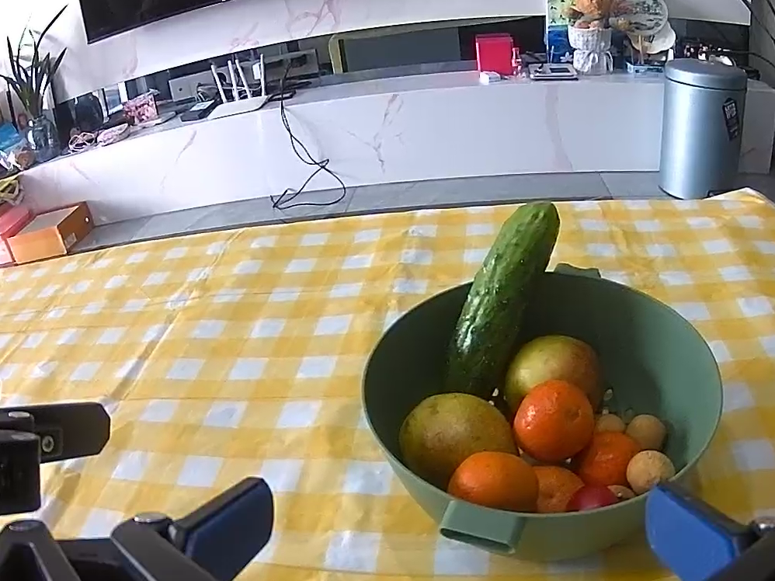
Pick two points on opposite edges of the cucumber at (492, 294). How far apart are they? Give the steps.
True size: about 3.8 cm
Opposite edges: (470, 286), (528, 308)
Apparent size = sqrt((528 - 470)^2 + (308 - 286)^2) = 62 px
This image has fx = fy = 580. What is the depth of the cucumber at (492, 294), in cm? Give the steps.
Depth = focal length * true size / apparent size = 580 * 3.8 / 62 = 35.5 cm
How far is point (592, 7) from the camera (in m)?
1.604
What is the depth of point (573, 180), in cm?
173.5
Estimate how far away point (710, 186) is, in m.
1.544
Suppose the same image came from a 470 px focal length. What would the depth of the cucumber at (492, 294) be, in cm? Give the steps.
Depth = focal length * true size / apparent size = 470 * 3.8 / 62 = 28.8 cm
